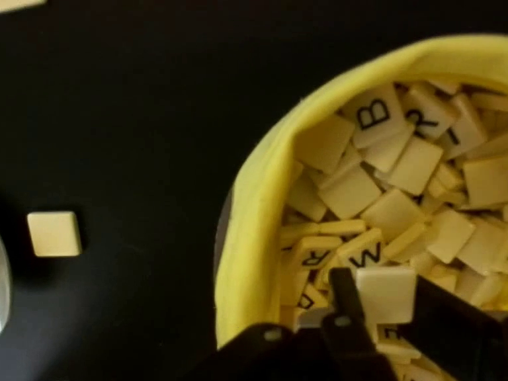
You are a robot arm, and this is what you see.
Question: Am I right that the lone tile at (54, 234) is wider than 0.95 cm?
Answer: yep

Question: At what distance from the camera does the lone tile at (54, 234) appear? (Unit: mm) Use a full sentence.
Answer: In camera coordinates, the lone tile at (54, 234) has a depth of 200 mm.

